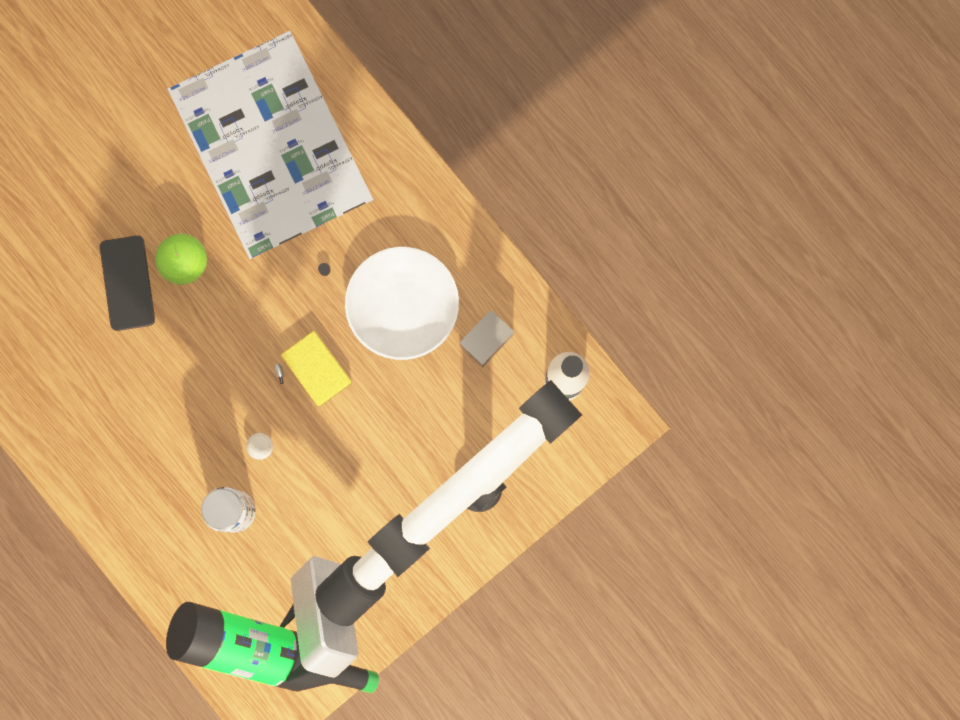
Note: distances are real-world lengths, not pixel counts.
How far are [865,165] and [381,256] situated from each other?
130.5 cm

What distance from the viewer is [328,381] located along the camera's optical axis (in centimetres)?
267.2

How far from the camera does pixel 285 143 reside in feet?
8.977

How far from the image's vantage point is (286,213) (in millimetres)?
2724

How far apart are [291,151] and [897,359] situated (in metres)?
1.415

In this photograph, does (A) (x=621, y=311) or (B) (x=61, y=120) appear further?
(A) (x=621, y=311)

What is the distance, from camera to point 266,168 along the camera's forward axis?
273.2cm

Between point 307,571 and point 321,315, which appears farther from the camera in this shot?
point 321,315

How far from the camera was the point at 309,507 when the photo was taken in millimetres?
2677

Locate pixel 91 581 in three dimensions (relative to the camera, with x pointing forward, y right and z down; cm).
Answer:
(348.3, -76.3, 43.5)

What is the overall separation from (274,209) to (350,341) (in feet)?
0.774

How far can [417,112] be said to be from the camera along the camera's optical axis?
3.585 metres

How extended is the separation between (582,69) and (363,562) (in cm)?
165.6

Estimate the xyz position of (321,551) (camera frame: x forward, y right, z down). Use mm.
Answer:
(2670, -238, 288)

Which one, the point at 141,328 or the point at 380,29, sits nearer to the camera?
the point at 141,328

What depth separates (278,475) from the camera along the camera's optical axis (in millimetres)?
2682

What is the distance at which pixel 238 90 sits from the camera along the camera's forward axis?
274.5 cm

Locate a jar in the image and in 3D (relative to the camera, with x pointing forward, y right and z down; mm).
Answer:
(228,510), at (2532, -359, 215)
